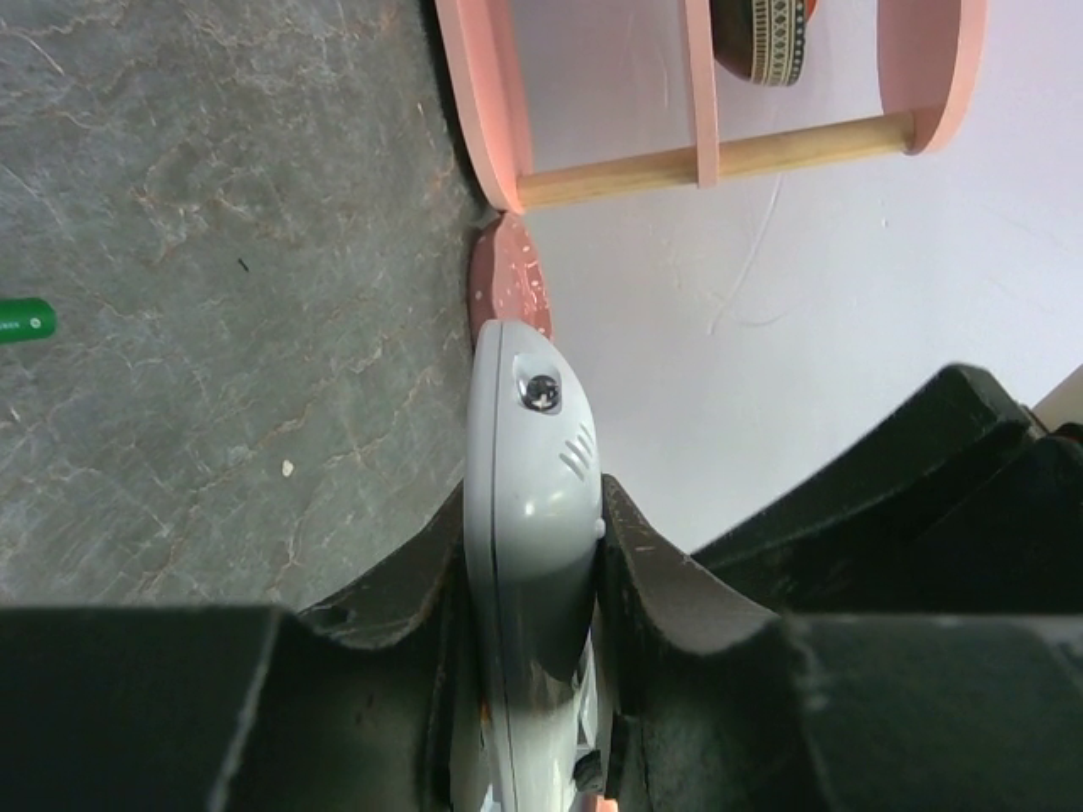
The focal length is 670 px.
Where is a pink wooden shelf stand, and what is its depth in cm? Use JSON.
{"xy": [474, 102], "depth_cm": 47.7}
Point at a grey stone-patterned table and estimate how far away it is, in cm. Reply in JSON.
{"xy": [203, 220], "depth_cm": 23.0}
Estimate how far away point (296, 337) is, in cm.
27.9
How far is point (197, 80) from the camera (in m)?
0.233
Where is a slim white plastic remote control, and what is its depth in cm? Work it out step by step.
Location: (530, 457)
Edge pixels: (466, 565), (594, 565)
Size in pixels = 594 - 466 = 128 px
True size: about 2.0 cm
Depth = focal length * true size / size in pixels = 670 * 2.0 / 128 = 10.5 cm
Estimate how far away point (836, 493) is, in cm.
16.8
